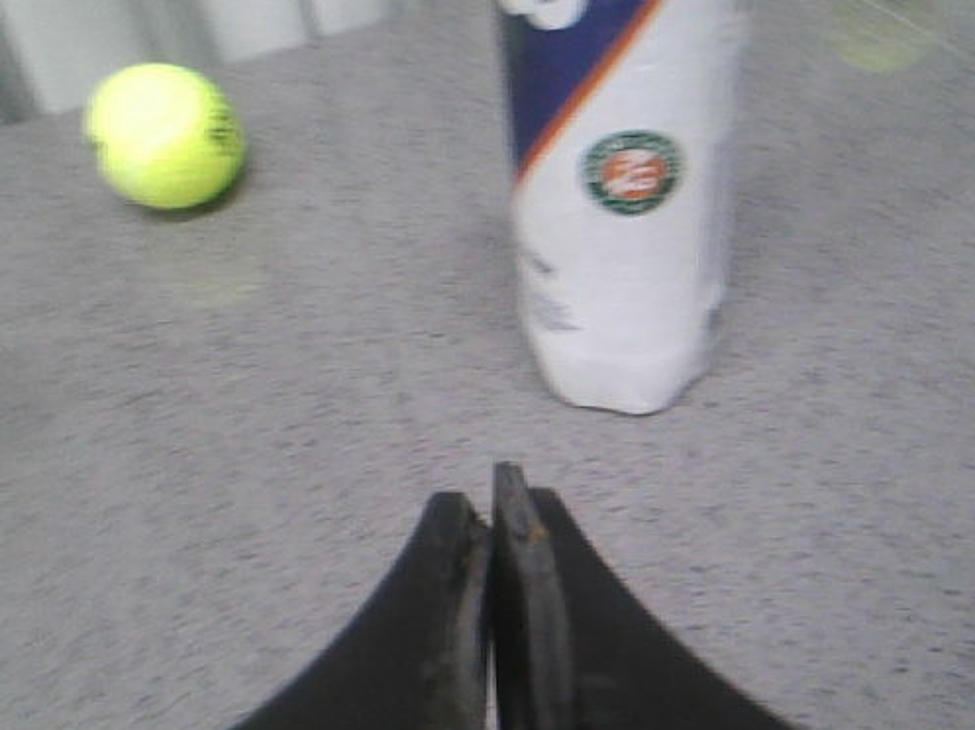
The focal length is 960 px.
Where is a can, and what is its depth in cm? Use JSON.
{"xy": [624, 0], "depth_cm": 23.3}
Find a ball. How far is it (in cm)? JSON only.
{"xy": [161, 128], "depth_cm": 44.1}
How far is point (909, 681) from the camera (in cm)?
28.0
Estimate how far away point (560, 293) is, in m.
0.32
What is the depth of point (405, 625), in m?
0.09
